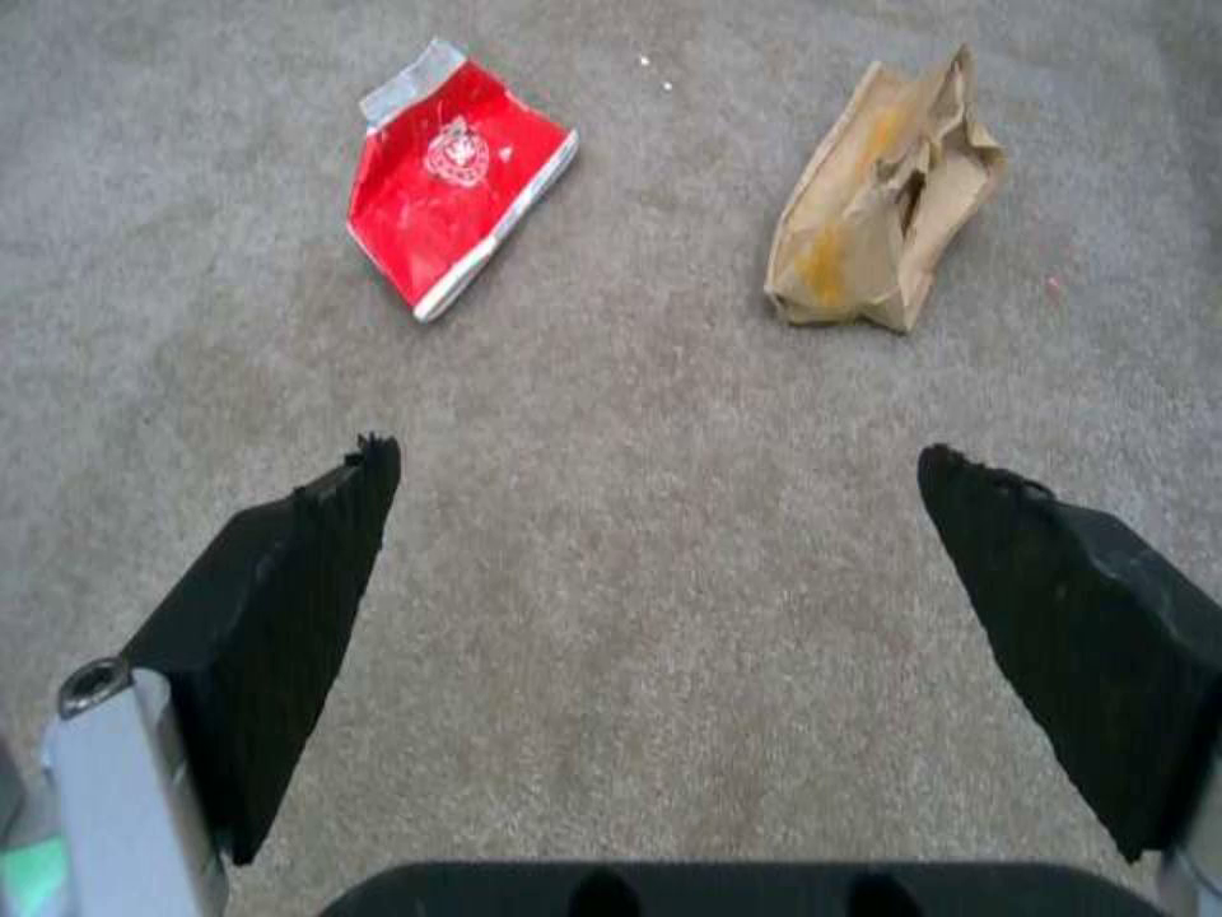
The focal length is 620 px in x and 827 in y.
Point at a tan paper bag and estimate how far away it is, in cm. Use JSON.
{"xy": [878, 209], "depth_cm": 33.9}
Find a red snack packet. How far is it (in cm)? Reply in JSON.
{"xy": [456, 173], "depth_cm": 39.0}
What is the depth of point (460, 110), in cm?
41.2
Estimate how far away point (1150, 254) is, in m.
0.423
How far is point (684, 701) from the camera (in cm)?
28.1
